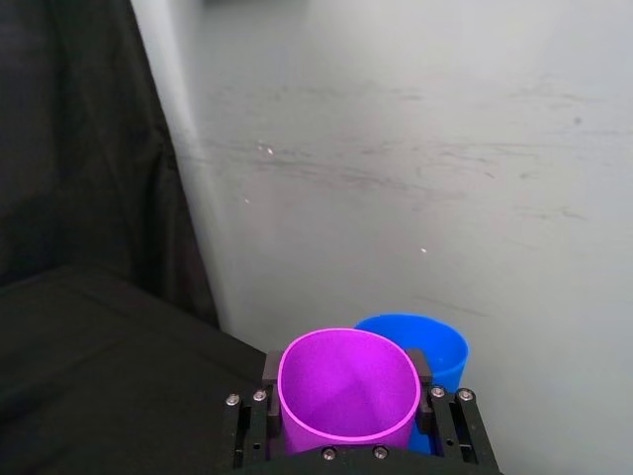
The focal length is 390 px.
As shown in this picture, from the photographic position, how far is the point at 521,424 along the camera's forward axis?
63.7 centimetres

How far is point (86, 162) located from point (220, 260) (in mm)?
386

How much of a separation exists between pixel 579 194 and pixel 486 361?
307mm

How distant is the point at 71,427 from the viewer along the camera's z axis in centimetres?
39.0

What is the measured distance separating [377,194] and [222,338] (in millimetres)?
334

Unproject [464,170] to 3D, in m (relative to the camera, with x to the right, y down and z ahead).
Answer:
(0.210, -0.095, 0.549)

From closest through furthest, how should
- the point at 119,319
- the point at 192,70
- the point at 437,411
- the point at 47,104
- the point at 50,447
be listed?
the point at 437,411 < the point at 50,447 < the point at 119,319 < the point at 47,104 < the point at 192,70

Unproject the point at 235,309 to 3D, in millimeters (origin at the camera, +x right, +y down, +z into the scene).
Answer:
(-213, 190, 1039)

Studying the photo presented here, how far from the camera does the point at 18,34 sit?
620 millimetres

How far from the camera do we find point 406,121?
575 millimetres

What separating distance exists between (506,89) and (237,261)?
681 millimetres

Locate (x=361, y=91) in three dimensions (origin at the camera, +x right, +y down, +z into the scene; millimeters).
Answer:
(71, -227, 601)

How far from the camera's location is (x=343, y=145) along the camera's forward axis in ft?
2.146

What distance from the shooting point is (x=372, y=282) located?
28.36 inches

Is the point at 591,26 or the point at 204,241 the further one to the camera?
the point at 204,241

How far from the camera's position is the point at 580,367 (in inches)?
21.56

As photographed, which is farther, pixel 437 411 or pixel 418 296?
pixel 418 296

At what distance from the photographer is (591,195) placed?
0.466 m

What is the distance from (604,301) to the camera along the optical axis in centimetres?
49.8

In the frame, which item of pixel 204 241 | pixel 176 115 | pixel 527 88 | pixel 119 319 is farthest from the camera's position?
pixel 204 241

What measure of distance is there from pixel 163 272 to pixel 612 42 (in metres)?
0.883

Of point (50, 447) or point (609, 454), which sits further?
point (609, 454)

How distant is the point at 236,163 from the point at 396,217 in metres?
0.376
